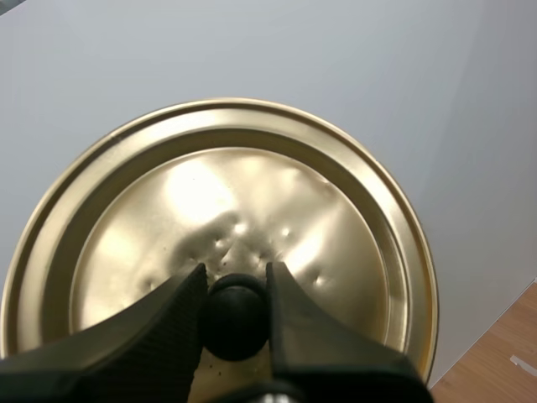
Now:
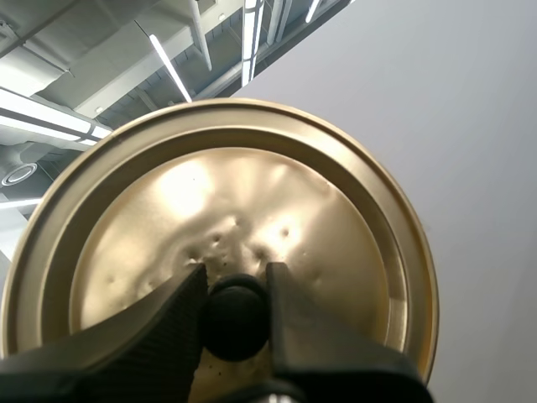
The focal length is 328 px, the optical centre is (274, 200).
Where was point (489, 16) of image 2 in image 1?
out of view
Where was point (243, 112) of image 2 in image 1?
moved
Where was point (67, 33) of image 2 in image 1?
out of view
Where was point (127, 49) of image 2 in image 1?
out of view
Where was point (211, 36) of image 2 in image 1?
out of view
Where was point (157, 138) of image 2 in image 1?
moved
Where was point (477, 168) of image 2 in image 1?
[383, 106]
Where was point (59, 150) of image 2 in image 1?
out of view
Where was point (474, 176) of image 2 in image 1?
[380, 116]
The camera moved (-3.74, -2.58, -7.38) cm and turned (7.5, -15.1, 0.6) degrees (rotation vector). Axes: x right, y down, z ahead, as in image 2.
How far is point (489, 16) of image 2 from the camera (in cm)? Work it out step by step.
In image 1: out of view, so can't triangulate
Depth by eye ≈ 45.9 cm
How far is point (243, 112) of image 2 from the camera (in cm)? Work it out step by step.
In image 1: it moved, so can't triangulate
Depth by eye ≈ 15.6 cm
